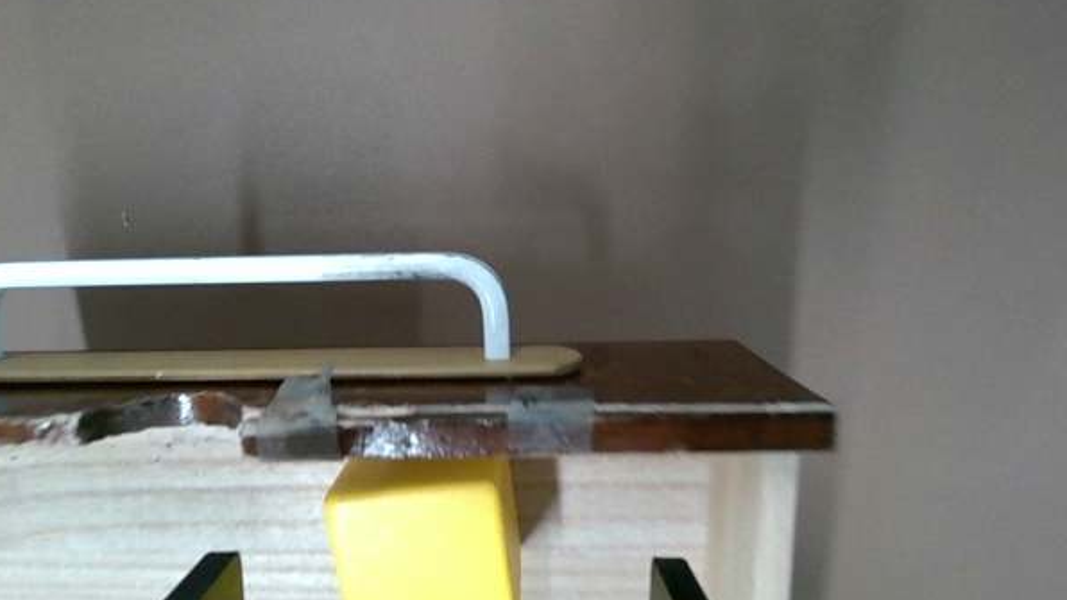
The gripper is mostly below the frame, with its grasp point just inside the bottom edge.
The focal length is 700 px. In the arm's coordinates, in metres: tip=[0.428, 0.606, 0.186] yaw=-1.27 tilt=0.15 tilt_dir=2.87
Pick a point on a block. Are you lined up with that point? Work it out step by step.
Block: pixel (423, 552)
Going straight down, the gripper lands at: (464, 520)
Offset right in the image ≈ -0.011 m
Offset up in the image ≈ -0.010 m
Image right, in the arm's axes = (cos(yaw), sin(yaw)) = (cos(-1.27), sin(-1.27)) = (0.296, -0.955)
Image up, in the arm's axes = (-sin(yaw), cos(yaw)) = (0.955, 0.296)
Move = offset right * image right + offset up * image up = -0.011 * (0.296, -0.955) + (-0.010) * (0.955, 0.296) = (-0.013, 0.008) m
Target = tip + move = (0.428, 0.606) + (-0.013, 0.008) = (0.415, 0.614) m
Distance to move = sqrt((-0.013)^2 + 0.008^2) = 0.015 m
Lined up (within 0.02 m)? 0.015 < 0.02, so yes
